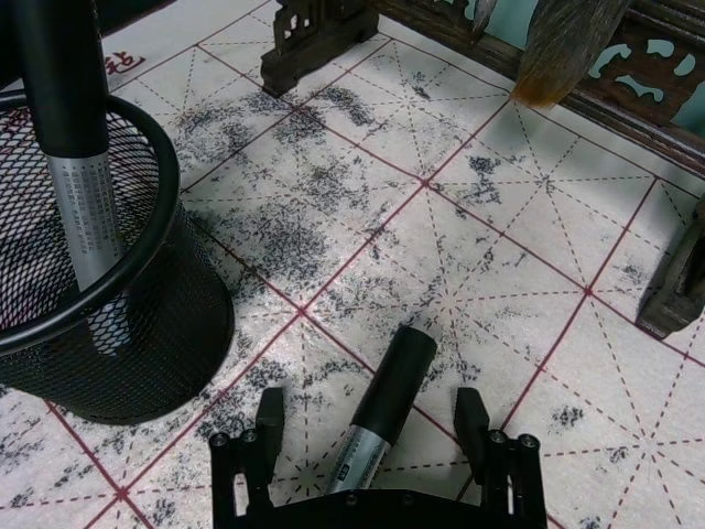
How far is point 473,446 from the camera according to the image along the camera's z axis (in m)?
0.141

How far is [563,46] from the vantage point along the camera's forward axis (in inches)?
6.36

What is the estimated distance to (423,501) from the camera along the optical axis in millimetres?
102

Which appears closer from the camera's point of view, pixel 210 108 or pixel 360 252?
pixel 360 252

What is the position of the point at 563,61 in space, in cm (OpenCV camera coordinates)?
(8.3, -7.9, 16.6)

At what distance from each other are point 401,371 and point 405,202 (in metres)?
0.099

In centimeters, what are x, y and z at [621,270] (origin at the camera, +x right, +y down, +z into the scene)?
(13.7, 0.3, 21.7)

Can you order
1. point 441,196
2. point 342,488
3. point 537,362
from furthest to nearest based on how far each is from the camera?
point 441,196, point 537,362, point 342,488

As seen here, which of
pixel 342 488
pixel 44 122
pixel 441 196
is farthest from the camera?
pixel 441 196

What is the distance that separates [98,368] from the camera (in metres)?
0.130

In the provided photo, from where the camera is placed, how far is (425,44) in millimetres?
305

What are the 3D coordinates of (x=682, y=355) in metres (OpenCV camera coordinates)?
(0.151, 0.041, 0.195)

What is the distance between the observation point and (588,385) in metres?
0.188

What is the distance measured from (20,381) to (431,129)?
9.12 inches

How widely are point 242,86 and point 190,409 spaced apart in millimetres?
204

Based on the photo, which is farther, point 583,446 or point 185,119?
point 185,119

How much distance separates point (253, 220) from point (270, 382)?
8.6 cm

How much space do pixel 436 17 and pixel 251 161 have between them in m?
0.124

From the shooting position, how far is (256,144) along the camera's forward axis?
255 mm

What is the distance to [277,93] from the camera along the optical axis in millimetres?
275

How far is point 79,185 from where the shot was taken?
13.0cm

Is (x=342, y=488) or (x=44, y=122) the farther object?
(x=342, y=488)

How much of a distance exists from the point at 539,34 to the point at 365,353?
0.481 ft
